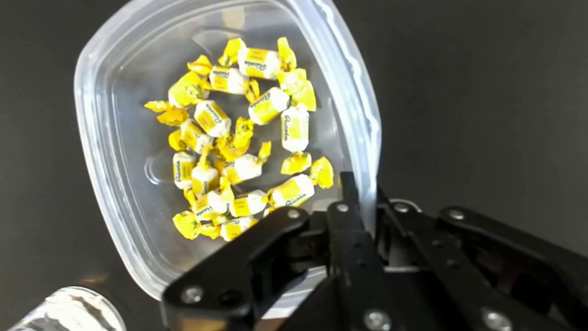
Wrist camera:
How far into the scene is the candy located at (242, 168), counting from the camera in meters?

Around 0.235 meters

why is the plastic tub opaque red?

It isn't red or opaque, the tub is clear see-through plastic.

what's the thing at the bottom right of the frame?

black robot gripper

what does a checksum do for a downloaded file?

It lets you check that the file wasn't corrupted or changed along the way.

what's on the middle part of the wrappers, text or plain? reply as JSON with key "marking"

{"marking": "text"}

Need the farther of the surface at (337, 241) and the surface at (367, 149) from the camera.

The surface at (367, 149)

